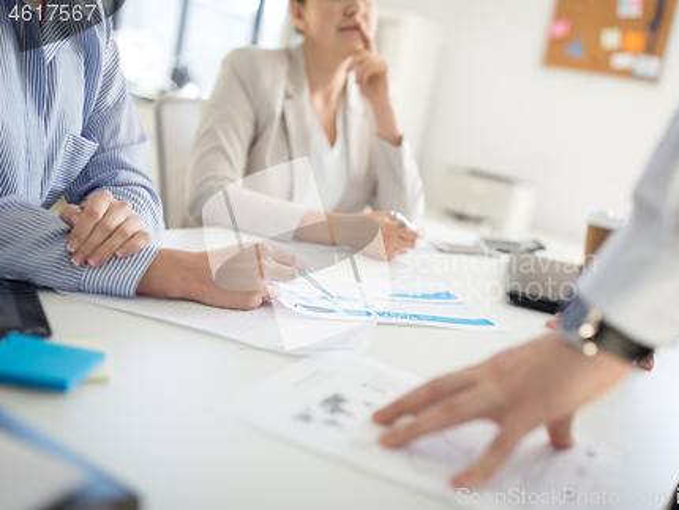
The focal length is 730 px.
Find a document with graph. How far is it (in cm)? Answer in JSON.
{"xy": [386, 303], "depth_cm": 78.6}
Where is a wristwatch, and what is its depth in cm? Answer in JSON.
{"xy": [596, 332], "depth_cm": 48.8}
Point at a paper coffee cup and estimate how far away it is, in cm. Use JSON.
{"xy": [600, 231], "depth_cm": 92.6}
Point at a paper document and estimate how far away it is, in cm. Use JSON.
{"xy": [247, 324], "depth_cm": 65.4}
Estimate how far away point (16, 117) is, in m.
0.763
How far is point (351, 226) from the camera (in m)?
1.052
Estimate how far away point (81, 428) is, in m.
0.454
